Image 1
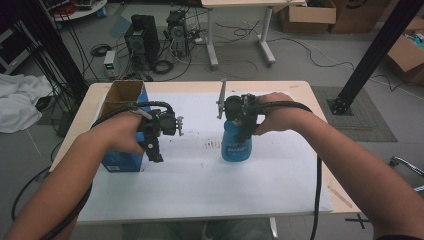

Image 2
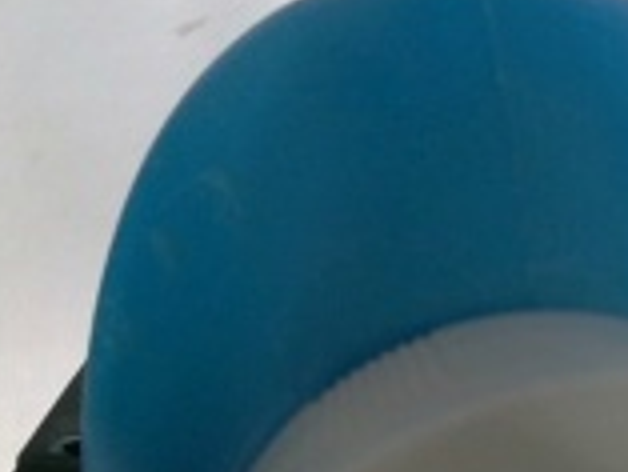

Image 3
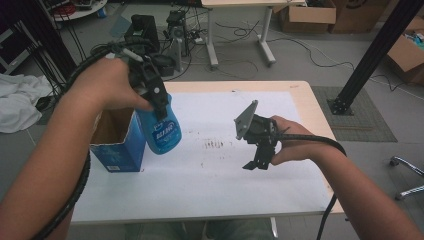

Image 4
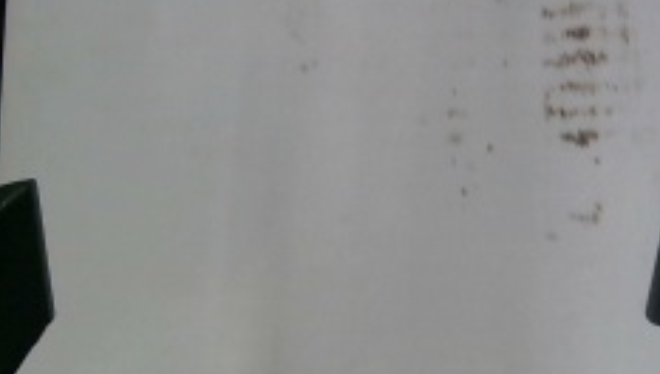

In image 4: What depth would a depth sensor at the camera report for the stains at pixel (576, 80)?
10.4in
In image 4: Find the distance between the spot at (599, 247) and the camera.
10.3in
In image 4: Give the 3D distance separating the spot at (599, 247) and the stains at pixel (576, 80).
2.8in
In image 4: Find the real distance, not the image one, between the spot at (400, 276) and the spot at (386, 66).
3.4in
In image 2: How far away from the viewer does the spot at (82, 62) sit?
9.9in
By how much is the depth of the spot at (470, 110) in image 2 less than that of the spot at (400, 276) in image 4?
6.2in
